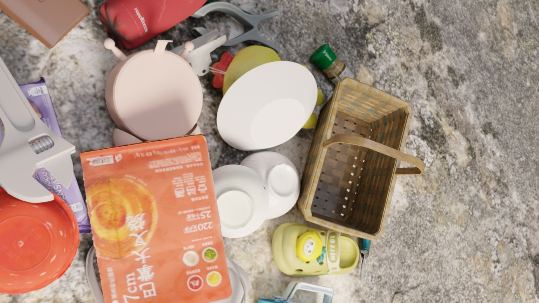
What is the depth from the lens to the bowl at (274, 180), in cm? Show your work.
Edge pixels: (255, 152), (285, 214)
Physical size parallel to the image plane ≈ 11.4 cm
Apparent size = √((285 − 255)² + (214 − 152)²) = 69 px
Focal length ≈ 460 px
Depth = focal length × physical size ÷ apparent size = 460 × 11.4 ÷ 69 = 76.0 cm
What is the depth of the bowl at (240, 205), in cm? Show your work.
Edge pixels: (240, 164), (240, 237)
Physical size parallel to the image plane ≈ 11.0 cm
Apparent size = 237 − 164 = 73 px
Depth = focal length × physical size ÷ apparent size = 460 × 11.0 ÷ 73 = 69.3 cm
